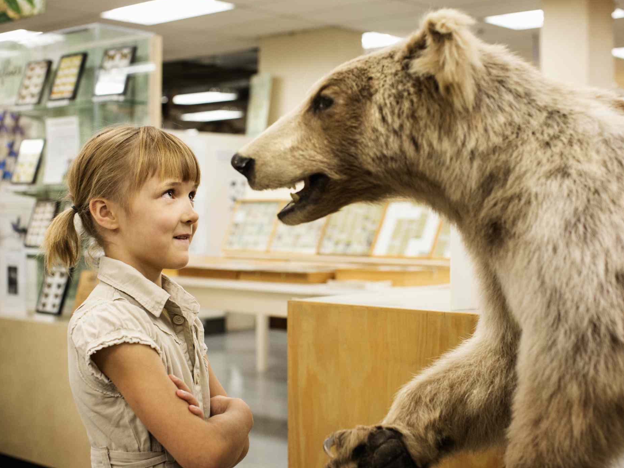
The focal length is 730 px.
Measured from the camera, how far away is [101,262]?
151 cm

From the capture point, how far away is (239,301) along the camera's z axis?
191 inches

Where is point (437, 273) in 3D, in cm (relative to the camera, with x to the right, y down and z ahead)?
(86, 27, 498)

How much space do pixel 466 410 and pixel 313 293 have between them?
301 centimetres

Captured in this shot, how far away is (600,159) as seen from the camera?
3.80ft

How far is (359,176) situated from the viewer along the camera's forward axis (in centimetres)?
140

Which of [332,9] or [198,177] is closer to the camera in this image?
[198,177]

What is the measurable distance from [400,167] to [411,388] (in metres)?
0.44

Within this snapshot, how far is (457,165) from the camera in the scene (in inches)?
50.0

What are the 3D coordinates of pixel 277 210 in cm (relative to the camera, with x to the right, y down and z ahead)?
(-31, -21, 651)

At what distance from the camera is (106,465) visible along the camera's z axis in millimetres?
1409

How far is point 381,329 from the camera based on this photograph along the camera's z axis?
192 centimetres

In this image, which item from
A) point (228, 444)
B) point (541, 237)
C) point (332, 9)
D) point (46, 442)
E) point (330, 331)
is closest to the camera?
point (541, 237)

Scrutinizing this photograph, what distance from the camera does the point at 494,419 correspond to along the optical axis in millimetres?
1409

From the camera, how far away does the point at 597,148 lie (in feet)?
3.85

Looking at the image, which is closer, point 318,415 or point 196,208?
point 318,415

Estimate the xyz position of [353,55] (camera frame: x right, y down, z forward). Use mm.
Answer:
(481, -2096, 8528)

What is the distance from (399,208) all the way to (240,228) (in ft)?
5.43

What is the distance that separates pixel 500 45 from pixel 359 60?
0.88ft

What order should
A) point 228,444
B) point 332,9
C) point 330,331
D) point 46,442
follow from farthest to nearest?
1. point 332,9
2. point 46,442
3. point 330,331
4. point 228,444

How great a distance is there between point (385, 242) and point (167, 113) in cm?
905

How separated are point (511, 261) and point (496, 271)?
0.08 metres

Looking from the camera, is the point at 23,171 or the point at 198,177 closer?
the point at 198,177
